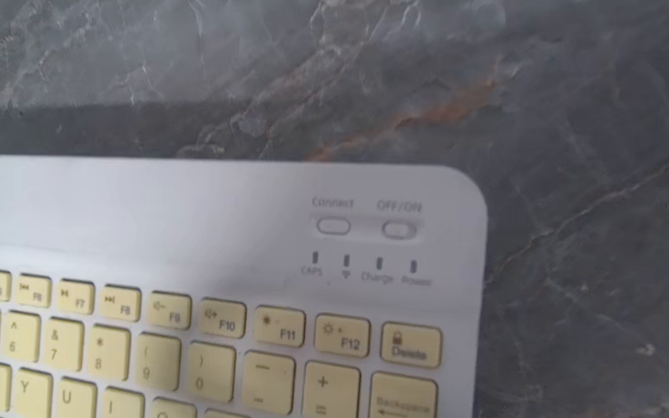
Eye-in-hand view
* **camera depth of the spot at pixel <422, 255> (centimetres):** 10.2
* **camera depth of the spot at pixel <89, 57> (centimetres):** 16.1
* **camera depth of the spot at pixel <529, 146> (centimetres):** 13.5
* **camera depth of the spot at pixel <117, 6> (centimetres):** 16.1
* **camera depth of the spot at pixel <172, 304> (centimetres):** 10.9
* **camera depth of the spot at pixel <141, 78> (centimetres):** 15.6
